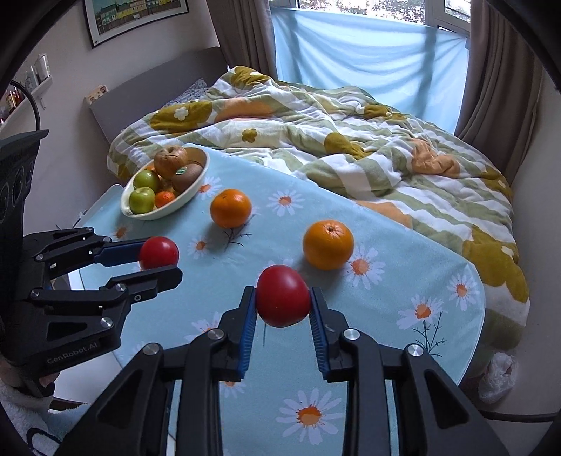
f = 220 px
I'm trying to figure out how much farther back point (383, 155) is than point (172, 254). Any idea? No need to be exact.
44cm.
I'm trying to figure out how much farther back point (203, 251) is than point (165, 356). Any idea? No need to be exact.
22cm.
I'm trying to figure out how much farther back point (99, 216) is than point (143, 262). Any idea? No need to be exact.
23cm.
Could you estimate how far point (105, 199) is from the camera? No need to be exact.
36cm.
